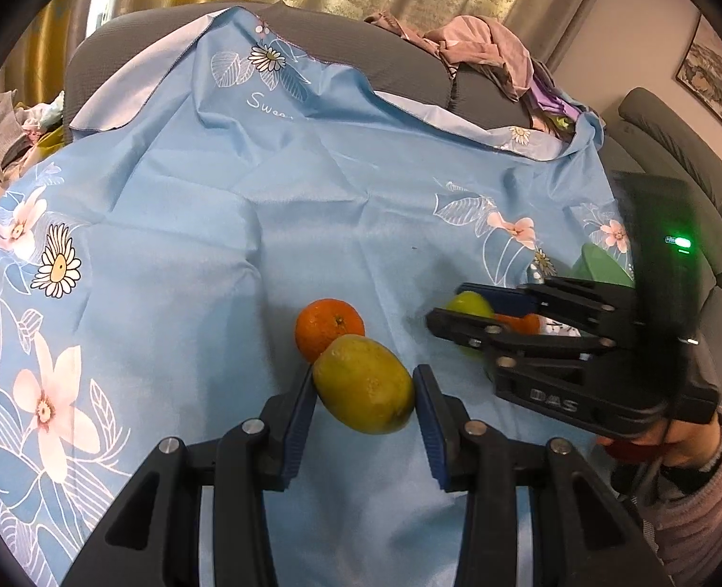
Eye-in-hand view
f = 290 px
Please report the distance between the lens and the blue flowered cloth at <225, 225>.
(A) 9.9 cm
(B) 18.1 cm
(B)
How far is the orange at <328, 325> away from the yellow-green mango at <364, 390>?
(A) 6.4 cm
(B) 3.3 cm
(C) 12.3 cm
(A)
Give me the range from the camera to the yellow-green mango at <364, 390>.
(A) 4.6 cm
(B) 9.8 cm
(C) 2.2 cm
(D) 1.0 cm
(B)
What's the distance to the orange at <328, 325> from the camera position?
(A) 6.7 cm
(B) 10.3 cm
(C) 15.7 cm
(C)
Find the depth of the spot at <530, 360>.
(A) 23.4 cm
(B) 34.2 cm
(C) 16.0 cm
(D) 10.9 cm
(D)
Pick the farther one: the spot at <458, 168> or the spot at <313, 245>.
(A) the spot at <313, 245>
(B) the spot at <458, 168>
(B)
